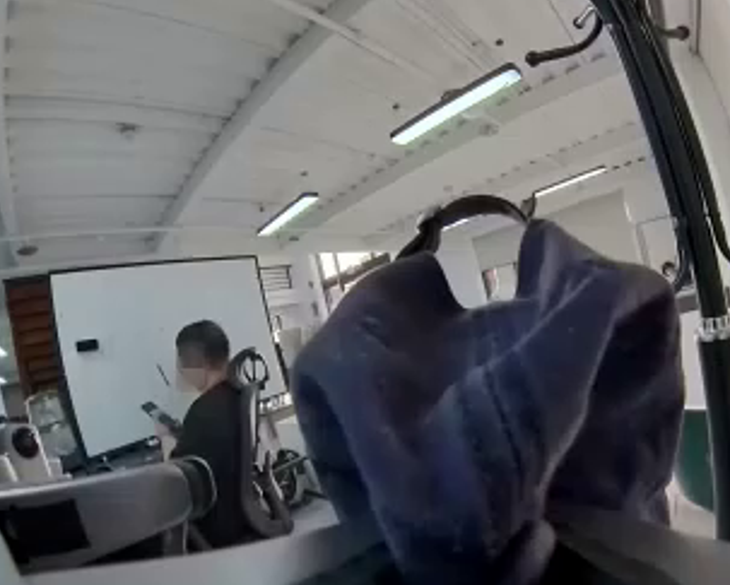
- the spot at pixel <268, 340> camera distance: 243 cm
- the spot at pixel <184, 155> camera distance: 327 cm
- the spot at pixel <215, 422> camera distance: 136 cm
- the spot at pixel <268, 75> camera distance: 245 cm
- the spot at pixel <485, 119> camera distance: 302 cm
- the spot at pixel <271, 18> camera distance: 199 cm
